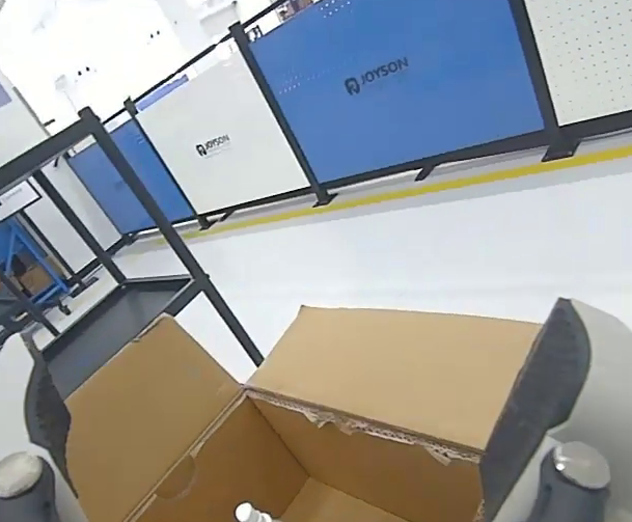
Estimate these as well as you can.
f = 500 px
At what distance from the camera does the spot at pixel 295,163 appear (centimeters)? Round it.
325 cm
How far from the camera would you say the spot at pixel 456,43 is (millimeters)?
2283 mm
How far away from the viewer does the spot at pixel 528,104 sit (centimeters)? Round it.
227 cm
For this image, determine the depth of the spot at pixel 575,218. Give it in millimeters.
1836 mm
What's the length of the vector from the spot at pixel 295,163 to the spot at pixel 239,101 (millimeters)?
523 mm
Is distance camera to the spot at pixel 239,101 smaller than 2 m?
no
